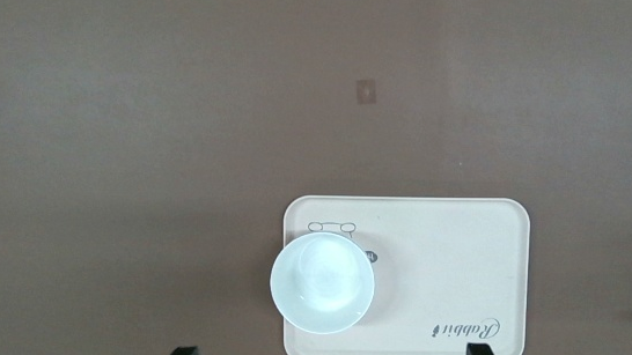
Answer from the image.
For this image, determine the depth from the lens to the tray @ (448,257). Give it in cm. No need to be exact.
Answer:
57
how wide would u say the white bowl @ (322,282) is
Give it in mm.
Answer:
117
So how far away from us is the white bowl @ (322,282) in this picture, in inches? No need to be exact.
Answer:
22
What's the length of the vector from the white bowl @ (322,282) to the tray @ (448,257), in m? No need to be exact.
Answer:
0.16
